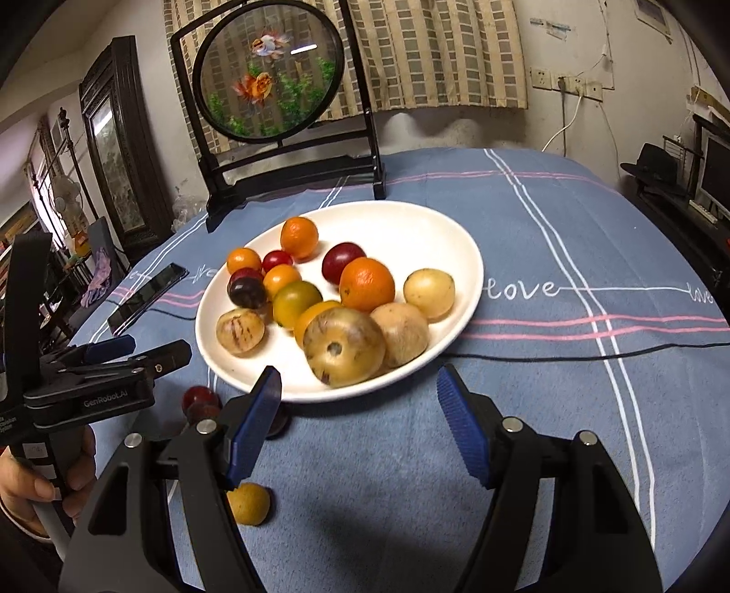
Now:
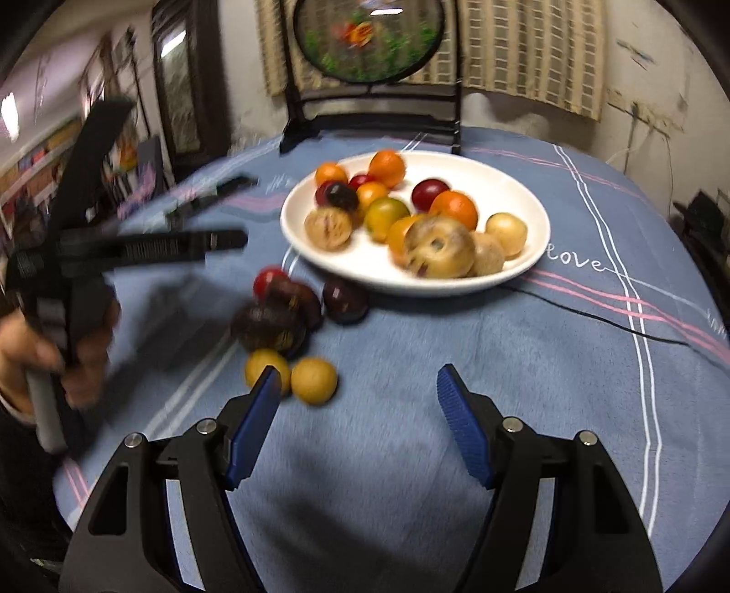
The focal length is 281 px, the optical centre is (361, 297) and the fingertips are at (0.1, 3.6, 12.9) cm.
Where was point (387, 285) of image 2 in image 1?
[300, 398]
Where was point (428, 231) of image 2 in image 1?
[322, 334]
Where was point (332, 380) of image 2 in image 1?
[264, 502]
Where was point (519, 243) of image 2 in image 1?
[446, 299]
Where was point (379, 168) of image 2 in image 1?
[288, 239]
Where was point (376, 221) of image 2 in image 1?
[283, 316]
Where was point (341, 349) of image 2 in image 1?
[270, 463]
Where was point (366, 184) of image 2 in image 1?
[274, 267]
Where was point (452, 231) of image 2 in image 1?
[350, 327]
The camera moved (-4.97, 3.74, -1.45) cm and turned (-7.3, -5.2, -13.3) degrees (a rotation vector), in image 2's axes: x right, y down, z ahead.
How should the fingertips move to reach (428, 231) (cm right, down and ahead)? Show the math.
Match in image 1: (322, 334)
Lens distortion: small
Without the rotation = (322, 334) rotated by (7.3, 5.2, 13.3) degrees = (345, 291)
Shift in x = 345 - 428 = -83 px
Pixels from centre = 345 - 361 = -16 px
Depth = (focal length × move right - pixels from centre × move ahead) / shift = (281 × (-4.97) - (-16) × (-1.45)) / (-83) = (-1396.57 - 23.2) / (-83) = -1419.77 / (-83) = 17.1 cm
Right of the camera ≈ 4.2 cm
Down from the camera ≈ -4.2 cm
From the fingertips = (right, down, depth) - fingertips = (4.2, -4.2, 17.1) - (0.1, 3.6, 12.9) = (4.1, -7.8, 4.2) cm
Is that point where the fingertips would close? no
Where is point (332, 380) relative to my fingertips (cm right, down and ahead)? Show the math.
Match in image 1: (264, 502)
Lens distortion: too large to triangulate
Depth ≈ 14.5 cm
Right of the camera ≈ -1.6 cm
Down from the camera ≈ 4.4 cm
From the fingertips = (right, down, depth) - fingertips = (-1.6, 4.4, 14.5) - (0.1, 3.6, 12.9) = (-1.7, 0.8, 1.6) cm
Is that point where the fingertips would close? maybe
